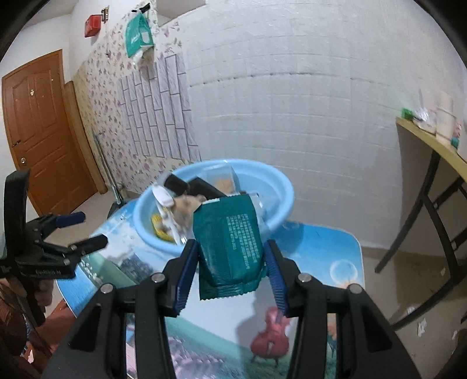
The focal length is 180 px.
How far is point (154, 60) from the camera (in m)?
0.674
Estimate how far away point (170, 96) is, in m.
0.773
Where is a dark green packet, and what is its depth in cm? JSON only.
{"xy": [232, 266], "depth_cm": 10.5}
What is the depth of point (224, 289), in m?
0.102
